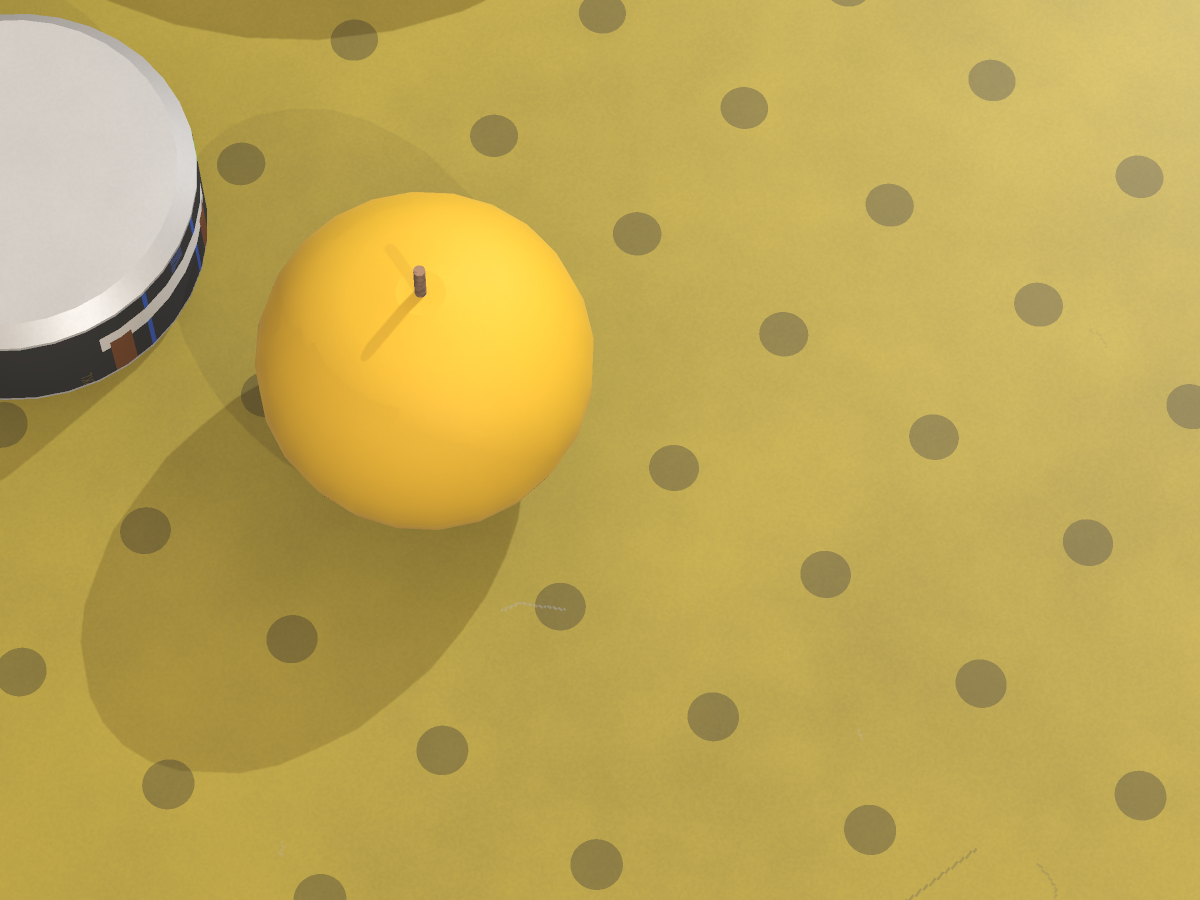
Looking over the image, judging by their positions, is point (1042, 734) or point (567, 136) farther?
point (567, 136)

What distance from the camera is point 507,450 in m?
0.715

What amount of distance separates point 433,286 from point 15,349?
0.100m

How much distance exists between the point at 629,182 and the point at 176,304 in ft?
0.363

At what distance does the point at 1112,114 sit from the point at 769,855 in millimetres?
202

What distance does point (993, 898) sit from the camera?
730 mm

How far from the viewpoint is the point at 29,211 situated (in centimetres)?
75.2

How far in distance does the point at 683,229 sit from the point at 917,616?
10.9 centimetres

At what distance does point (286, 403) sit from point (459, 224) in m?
0.053

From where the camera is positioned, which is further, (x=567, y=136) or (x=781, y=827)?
(x=567, y=136)

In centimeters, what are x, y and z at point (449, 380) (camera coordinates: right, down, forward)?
(-3.1, -1.4, 70.6)

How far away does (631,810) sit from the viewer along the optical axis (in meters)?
0.736

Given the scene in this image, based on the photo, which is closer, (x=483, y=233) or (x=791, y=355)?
(x=483, y=233)

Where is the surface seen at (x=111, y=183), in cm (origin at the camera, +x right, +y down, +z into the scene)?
(-10.9, -5.9, 75.5)

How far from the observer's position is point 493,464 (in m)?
0.716

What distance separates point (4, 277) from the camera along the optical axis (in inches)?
29.34

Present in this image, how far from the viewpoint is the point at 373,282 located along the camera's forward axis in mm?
711

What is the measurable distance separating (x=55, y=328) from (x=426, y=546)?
9.5 centimetres

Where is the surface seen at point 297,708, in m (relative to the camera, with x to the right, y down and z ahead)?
(-0.066, 0.057, 0.744)

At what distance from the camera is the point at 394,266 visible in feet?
2.336

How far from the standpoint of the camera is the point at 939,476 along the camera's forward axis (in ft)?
2.522
